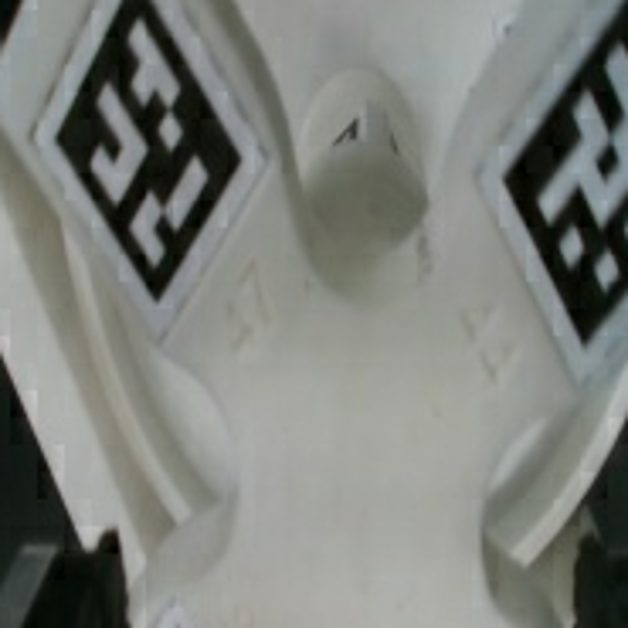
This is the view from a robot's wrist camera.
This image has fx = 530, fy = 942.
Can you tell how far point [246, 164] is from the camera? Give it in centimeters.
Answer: 7.6 centimeters.
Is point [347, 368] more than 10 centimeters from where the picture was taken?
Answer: Nope.
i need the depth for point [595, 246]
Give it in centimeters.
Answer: 7.5 centimeters.
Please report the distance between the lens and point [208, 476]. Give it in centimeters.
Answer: 21.4 centimeters.
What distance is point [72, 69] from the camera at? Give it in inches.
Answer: 2.9 inches.
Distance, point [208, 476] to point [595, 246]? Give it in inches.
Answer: 6.6 inches.
